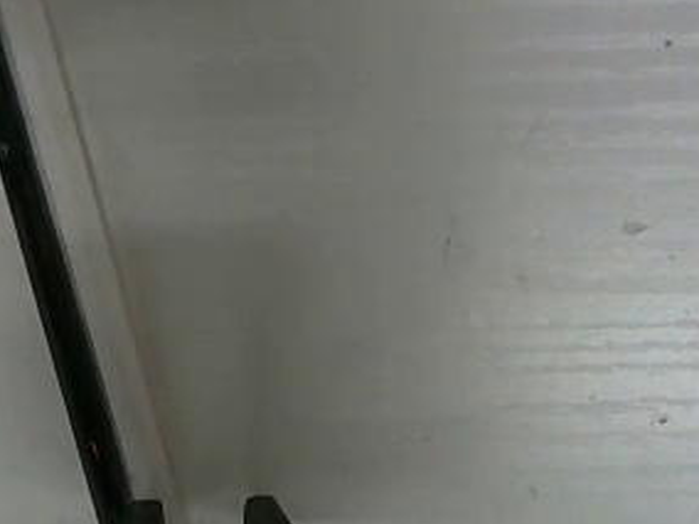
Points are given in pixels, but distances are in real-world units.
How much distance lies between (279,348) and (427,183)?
31 mm

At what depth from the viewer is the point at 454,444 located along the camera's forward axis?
14.2cm

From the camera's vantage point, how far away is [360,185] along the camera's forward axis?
13.0 cm

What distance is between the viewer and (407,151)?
0.128m

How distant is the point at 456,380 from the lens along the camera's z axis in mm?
139

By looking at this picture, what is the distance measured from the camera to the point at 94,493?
0.495 feet

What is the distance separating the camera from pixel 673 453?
14.0 cm

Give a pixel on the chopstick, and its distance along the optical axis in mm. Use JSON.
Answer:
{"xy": [1, 141], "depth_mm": 131}

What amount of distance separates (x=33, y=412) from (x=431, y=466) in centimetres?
6.2

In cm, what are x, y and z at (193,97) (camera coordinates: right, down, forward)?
(-2.0, -2.1, 12.8)

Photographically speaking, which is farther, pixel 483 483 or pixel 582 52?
pixel 483 483

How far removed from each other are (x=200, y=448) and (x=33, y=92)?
0.057 meters

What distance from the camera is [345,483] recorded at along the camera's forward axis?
0.481ft

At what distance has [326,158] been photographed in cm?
12.9

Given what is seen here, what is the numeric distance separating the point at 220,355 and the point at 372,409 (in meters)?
0.024

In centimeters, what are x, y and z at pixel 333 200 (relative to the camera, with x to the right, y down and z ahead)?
(-0.2, -0.8, 13.1)
